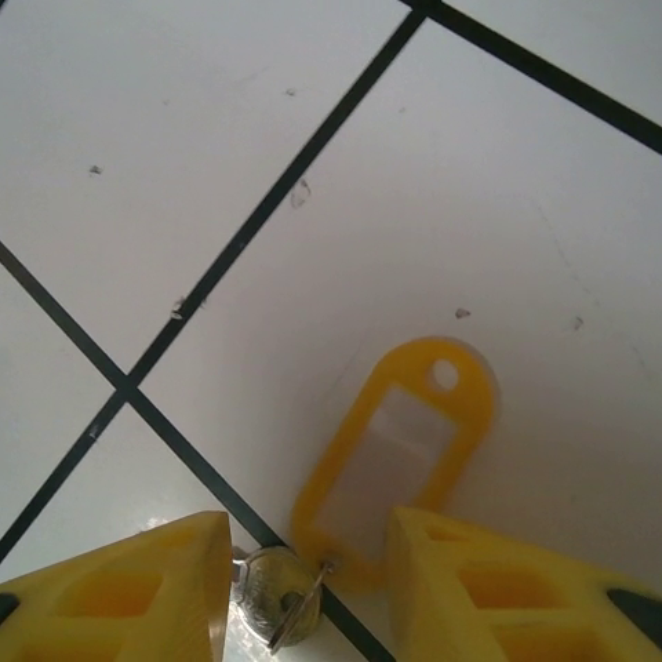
Prompt: If you cropped rows off the top of the photo one at a time, which of the small silvery key at (x=272, y=600) or the yellow tag at (x=406, y=442) would disappear first?
Response: The yellow tag

Prompt: If something is placed just right of the small silvery key at (x=272, y=600) in the picture, is it on the side of the small silvery key at (x=272, y=600) that faces the yellow tag at (x=406, y=442)?
Response: Yes

Prompt: Moving from the small silvery key at (x=272, y=600) to the yellow tag at (x=406, y=442), does the horizontal pixel coordinate increase?
Response: Yes

